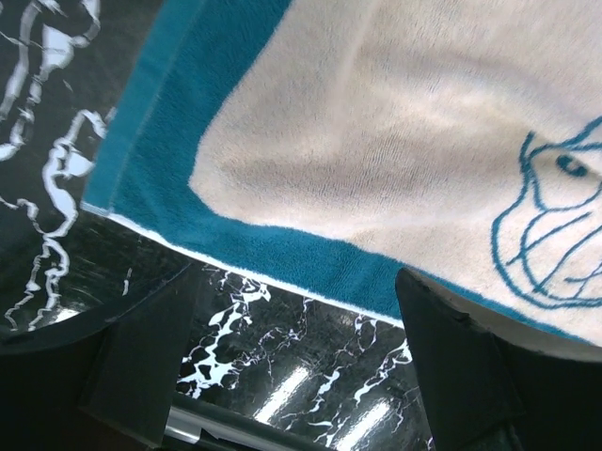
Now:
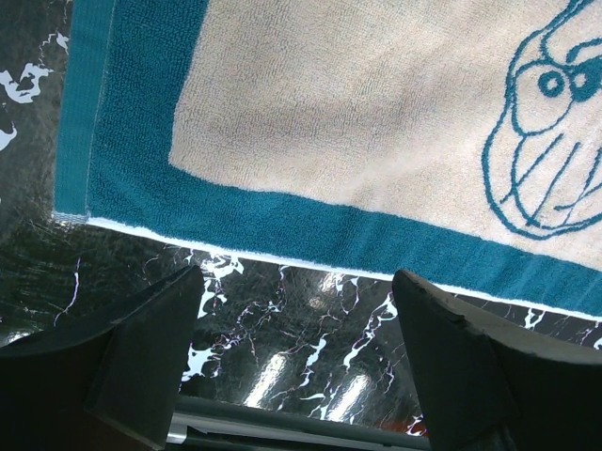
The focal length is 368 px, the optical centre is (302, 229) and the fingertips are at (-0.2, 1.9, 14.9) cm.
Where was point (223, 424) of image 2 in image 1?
[232, 432]
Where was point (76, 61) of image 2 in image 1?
[134, 83]
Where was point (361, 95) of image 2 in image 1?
[372, 160]
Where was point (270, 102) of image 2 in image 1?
[286, 156]
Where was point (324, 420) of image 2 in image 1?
[328, 447]
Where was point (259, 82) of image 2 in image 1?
[281, 139]
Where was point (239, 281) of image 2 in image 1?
[265, 307]
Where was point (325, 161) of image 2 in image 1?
[330, 216]
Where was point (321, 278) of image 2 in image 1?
[341, 315]
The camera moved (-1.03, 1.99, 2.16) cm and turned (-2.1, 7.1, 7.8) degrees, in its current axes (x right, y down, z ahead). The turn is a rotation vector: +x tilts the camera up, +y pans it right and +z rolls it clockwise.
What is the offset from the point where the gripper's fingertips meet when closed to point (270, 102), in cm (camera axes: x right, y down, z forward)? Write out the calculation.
Same point in image 1: (286, 156)
Lens distortion: small
Corrected for the turn = (286, 156) rotated by (2.1, -7.1, -7.8) degrees = (229, 147)
Disparity in y = 147 − 102 = 45 px
Pixels from centre = 147 − 229 = -82 px
Depth = (focal length × move down − pixels from centre × move ahead) / disparity = (368 × 1.99 − (-82) × 2.16) / 45 = (732.32 − (-177.12)) / 45 = 909.44 / 45 = 20.2 cm
Right of the camera = (x − centre x) × depth / focal length = (270 − 302) × 20.2 / 368 = -1.8 cm
Down from the camera = (y − centre y) × depth / focal length = (102 − 229) × 20.2 / 368 = -7.0 cm
From the fingertips = (right, down, depth) − fingertips = (-1.8, -7.0, 20.2) − (-0.2, 1.9, 14.9) = (-1.6, -8.9, 5.3) cm
Between the fingers? no
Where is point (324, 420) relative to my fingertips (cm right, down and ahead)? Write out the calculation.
Same point in image 1: (328, 447)
Lens distortion: small, but there's too little parallax to triangulate reliably
Depth by eye ≈ 33.9 cm
Right of the camera ≈ 2.0 cm
Down from the camera ≈ 17.8 cm
From the fingertips = (right, down, depth) − fingertips = (2.0, 17.8, 33.9) − (-0.2, 1.9, 14.9) = (2.2, 15.9, 19.0) cm
Between the fingers? no
